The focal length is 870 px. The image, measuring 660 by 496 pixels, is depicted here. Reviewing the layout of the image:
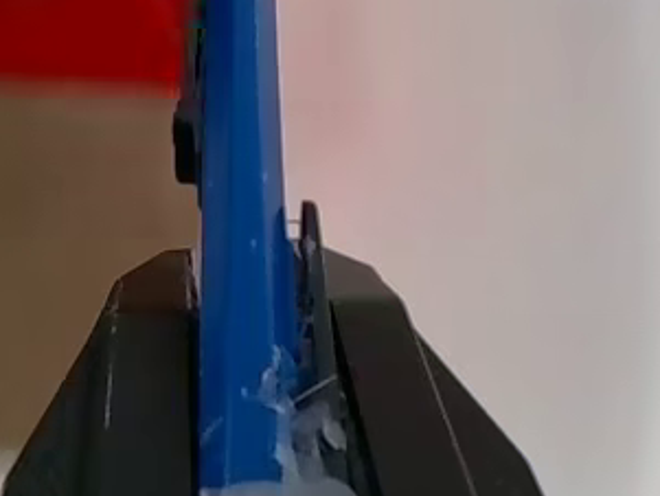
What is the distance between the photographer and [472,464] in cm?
6.6

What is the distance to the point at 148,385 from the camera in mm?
67

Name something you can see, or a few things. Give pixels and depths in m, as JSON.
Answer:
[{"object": "cutter", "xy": [244, 97], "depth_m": 0.077}]

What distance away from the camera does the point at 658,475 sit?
17.8 centimetres

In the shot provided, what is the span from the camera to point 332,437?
2.58 inches

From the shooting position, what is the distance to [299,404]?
0.217 ft

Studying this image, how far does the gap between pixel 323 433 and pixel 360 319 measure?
0.52 inches

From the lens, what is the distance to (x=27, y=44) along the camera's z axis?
0.368 ft

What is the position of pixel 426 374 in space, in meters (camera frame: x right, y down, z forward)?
(0.007, 0.010, 0.072)

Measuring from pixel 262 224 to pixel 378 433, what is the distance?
0.061ft

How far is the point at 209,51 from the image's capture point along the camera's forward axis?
82 millimetres

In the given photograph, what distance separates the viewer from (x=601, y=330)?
18.1 cm

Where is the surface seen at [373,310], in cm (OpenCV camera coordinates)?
(0.4, 0.5, 7.7)
